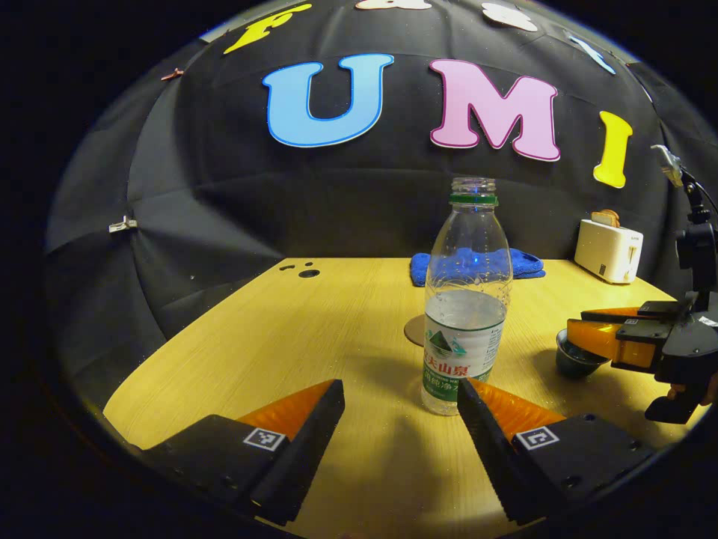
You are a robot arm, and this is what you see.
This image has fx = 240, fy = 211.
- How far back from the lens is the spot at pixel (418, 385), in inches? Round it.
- The spot at pixel (418, 385) sits about 9in away.
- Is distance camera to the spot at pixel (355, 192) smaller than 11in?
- no
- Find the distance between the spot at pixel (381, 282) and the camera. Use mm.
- It's about 481mm away.
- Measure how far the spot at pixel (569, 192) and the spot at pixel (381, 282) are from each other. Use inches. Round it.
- Estimated: 23in.
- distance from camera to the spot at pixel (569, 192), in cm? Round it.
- I'd say 42cm.
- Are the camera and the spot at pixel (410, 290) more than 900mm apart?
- no
